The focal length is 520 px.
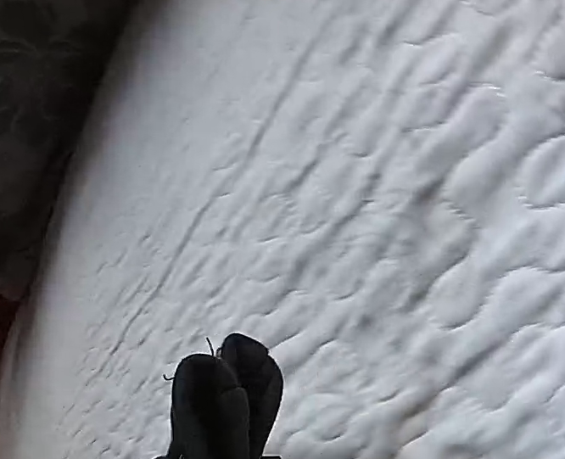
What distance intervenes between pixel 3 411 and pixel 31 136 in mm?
510

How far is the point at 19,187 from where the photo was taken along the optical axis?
0.469 metres

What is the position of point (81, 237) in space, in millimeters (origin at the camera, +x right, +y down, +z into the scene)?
(-175, 3, 432)

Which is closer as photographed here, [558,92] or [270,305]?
[558,92]

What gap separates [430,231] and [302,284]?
6.0 cm

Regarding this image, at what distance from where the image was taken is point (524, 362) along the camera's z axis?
12.0 centimetres

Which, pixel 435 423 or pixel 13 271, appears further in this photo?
pixel 13 271

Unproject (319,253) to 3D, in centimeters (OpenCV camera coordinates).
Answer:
(1.3, 0.8, 18.9)

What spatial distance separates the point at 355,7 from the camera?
0.191 m

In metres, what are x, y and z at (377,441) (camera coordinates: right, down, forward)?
(0.031, 0.066, 0.153)

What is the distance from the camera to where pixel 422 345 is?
147 mm

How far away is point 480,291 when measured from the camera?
5.29 inches

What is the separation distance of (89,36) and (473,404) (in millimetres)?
383

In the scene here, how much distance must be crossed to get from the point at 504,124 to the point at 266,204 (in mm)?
110

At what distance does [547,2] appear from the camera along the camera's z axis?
4.91 inches

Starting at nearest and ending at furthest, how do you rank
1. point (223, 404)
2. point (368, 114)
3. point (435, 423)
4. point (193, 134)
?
point (223, 404), point (435, 423), point (368, 114), point (193, 134)

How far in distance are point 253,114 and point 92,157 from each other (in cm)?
24.8

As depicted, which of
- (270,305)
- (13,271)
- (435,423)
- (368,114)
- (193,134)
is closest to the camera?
(435,423)

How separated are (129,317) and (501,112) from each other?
0.258 meters

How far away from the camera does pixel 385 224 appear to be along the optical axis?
0.542 feet

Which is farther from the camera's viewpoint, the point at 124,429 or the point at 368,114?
the point at 124,429

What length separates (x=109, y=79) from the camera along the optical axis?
42.9cm

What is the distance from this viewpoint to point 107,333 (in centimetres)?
34.6
